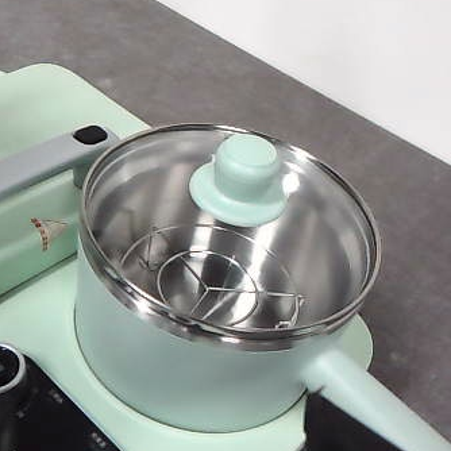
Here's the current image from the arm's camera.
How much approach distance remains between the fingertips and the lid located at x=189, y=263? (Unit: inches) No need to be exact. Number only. 10
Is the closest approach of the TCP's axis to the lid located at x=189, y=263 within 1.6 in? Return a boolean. False
